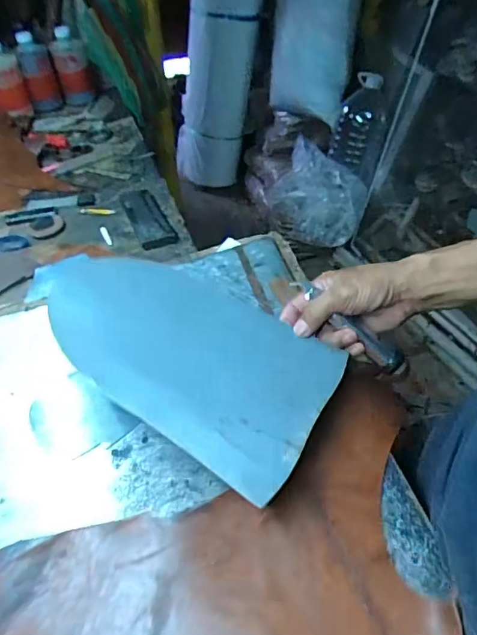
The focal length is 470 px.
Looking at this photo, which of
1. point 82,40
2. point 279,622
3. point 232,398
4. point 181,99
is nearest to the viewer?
point 279,622

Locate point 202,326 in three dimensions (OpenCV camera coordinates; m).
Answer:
(-0.036, 0.009, 0.483)

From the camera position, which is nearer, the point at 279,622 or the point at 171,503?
the point at 279,622

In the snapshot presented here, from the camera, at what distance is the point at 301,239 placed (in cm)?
185.4

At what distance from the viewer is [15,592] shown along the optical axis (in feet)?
1.296

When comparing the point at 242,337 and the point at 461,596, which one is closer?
the point at 461,596

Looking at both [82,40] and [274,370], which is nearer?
[274,370]

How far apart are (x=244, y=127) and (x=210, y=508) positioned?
6.405ft

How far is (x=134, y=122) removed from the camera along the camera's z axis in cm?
101.6

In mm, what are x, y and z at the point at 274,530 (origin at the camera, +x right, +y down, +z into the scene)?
(31, 186, 413)

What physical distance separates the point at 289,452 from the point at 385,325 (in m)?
0.162

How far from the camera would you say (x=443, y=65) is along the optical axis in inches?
62.37

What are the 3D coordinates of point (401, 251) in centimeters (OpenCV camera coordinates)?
(65.5, -26.8, 190.8)

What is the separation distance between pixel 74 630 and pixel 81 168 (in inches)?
30.77

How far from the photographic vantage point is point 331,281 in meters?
0.467

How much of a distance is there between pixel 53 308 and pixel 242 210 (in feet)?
6.041

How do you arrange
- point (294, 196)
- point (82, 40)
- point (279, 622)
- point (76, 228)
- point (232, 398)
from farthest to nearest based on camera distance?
point (294, 196) > point (82, 40) > point (76, 228) > point (232, 398) > point (279, 622)

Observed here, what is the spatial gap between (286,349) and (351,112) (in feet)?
5.069

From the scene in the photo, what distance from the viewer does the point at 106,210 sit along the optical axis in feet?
2.563

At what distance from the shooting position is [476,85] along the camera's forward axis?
59.02 inches

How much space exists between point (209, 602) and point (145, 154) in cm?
78.8

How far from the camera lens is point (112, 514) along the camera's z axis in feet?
1.421

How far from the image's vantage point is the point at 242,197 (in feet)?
7.428
